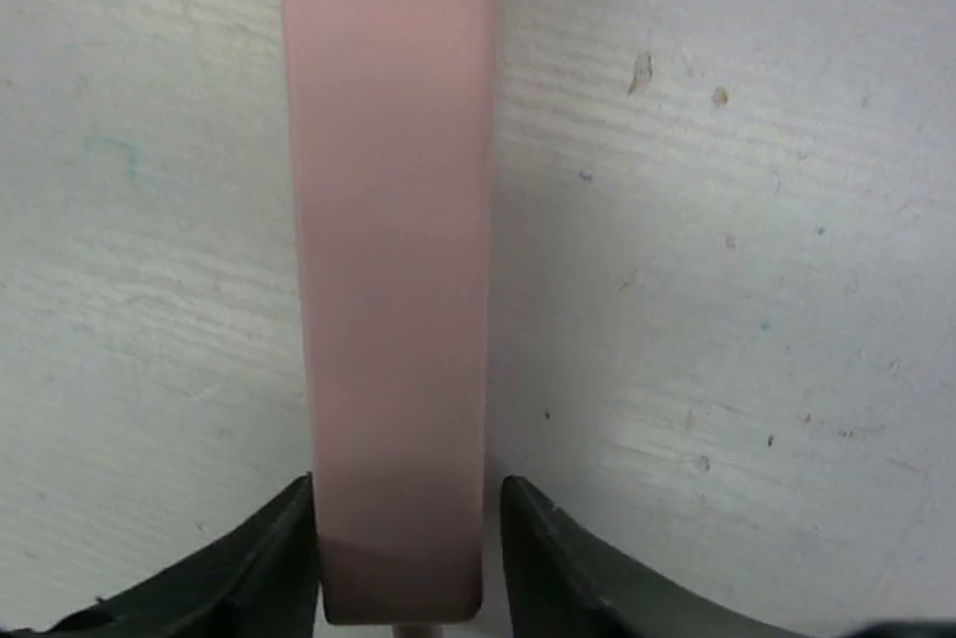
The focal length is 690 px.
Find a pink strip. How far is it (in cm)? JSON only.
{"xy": [391, 55], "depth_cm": 9.8}
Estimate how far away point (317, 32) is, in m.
0.10
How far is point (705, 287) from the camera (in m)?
0.14
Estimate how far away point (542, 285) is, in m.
0.14
